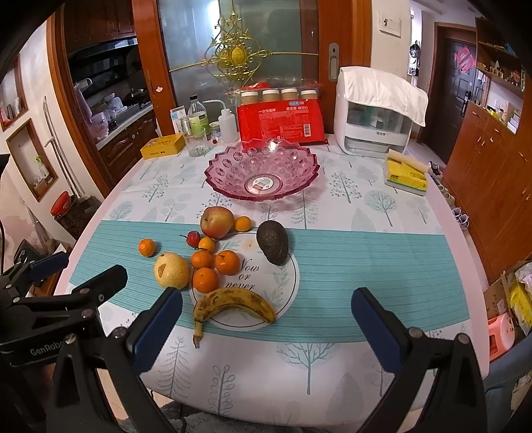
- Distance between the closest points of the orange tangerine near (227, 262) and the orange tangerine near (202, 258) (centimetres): 1.1 cm
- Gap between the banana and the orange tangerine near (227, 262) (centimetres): 3.5 cm
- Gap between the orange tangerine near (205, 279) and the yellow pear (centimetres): 0.9 cm
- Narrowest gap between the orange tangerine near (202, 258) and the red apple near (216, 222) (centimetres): 3.6 cm
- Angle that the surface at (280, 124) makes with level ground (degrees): 70°
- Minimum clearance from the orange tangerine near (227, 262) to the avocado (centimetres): 4.4 cm
